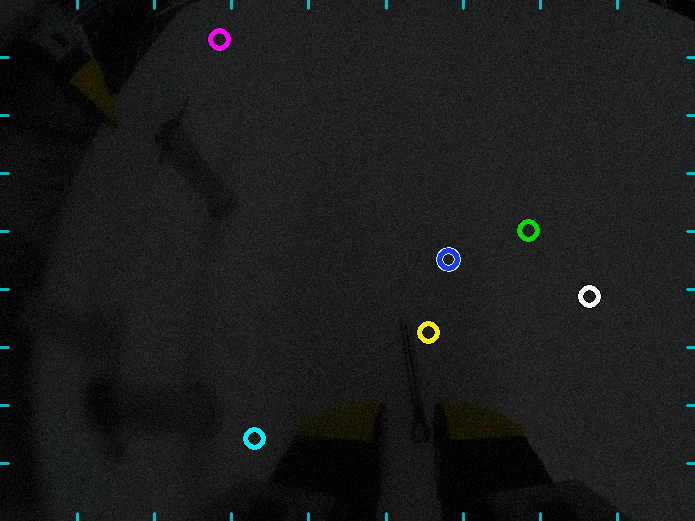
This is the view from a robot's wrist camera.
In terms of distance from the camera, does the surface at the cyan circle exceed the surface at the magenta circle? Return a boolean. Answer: False
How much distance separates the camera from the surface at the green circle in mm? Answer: Approximately 147 millimetres.
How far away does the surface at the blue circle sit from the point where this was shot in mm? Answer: It's about 148 millimetres away.
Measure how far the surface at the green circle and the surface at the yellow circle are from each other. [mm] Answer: roughly 70 millimetres
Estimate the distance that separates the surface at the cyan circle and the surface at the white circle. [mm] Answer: The distance is about 164 millimetres.
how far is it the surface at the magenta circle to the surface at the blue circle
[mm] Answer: Around 308 millimetres, point to point.
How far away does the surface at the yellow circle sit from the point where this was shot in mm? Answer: I'd say 137 millimetres.
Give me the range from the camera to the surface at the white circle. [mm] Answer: That's 129 millimetres.
